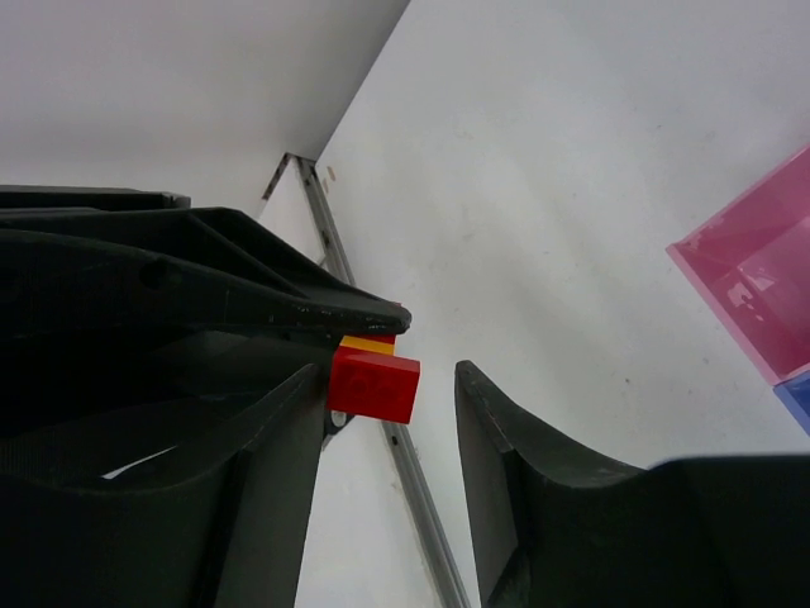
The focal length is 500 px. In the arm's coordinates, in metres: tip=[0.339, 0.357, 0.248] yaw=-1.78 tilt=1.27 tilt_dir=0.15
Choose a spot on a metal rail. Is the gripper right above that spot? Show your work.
Metal rail: at (437, 551)
Going straight down, the gripper lands at: (390, 372)
Gap right in the picture ≈ -0.227 m (measured parallel to the ground, though from here the point appears right of the landing spot)
Gap up in the picture ≈ -0.125 m
Picture right, in the arm's axes = (cos(yaw), sin(yaw)) = (cos(-1.78), sin(-1.78)) = (-0.208, -0.978)
Picture up, in the arm's axes = (-sin(yaw), cos(yaw)) = (0.978, -0.208)
Move = gap right × picture right + gap up × picture up = -0.227 × (-0.208, -0.978) + (-0.125) × (0.978, -0.208) = (-0.075, 0.248) m
Goal = tip + move = (0.339, 0.357) + (-0.075, 0.248) = (0.264, 0.605) m
Length of the move = √((-0.075)² + 0.248²) = 0.259 m
Lined up (within 0.02 m)? 0.259 ≥ 0.02, so no
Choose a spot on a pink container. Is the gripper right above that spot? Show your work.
Pink container: at (747, 260)
Going straight down, the gripper lands at: (390, 372)
Gap right in the picture ≈ 0.044 m
Gap up in the picture ≈ 0.068 m
Picture right, in the arm's axes = (cos(yaw), sin(yaw)) = (cos(-1.78), sin(-1.78)) = (-0.208, -0.978)
Picture up, in the arm's axes = (-sin(yaw), cos(yaw)) = (0.978, -0.208)
Move = gap right × picture right + gap up × picture up = 0.044 × (-0.208, -0.978) + 0.068 × (0.978, -0.208) = (0.057, -0.057) m
Goal = tip + move = (0.339, 0.357) + (0.057, -0.057) = (0.396, 0.300) m
Length of the move = √(0.057² + (-0.057)²) = 0.081 m
Lined up (within 0.02 m)? 0.081 ≥ 0.02, so no
